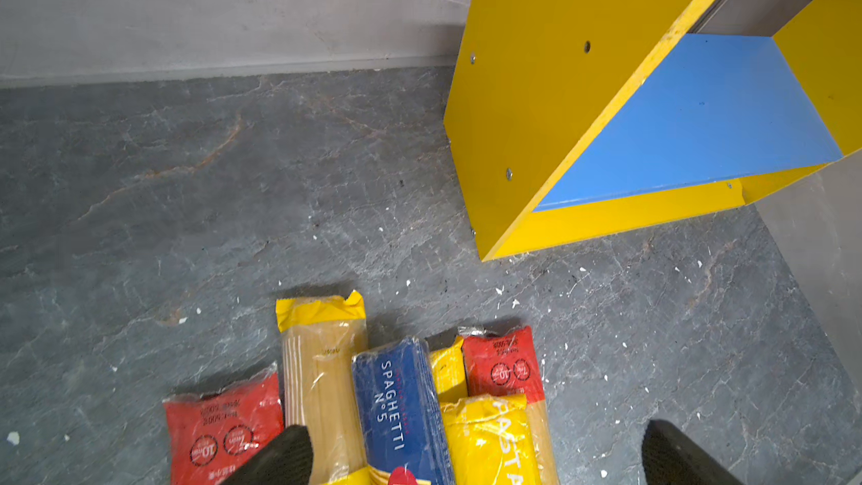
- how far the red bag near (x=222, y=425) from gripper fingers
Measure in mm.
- From the end effector fingertips to the red bag near (x=222, y=425) it is 300 millimeters.
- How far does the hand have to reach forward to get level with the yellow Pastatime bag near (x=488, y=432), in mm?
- Projected onto the approach axis, the distance from the fingertips to the yellow Pastatime bag near (x=488, y=432) comes to 153 millimeters.
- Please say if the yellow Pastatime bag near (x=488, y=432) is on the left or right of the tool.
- To bring the tool in line with the yellow Pastatime bag near (x=488, y=432), nudge it right.
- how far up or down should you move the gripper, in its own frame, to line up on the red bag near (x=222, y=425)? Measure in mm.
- The up/down move of the end effector in its own frame that lines it up with the red bag near (x=222, y=425) is 164 millimeters down.
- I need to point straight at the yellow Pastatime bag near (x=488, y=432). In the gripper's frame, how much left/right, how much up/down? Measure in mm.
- The in-plane displacement from the gripper axis to the yellow Pastatime bag near (x=488, y=432) amounts to 11 millimeters to the right and 199 millimeters down.
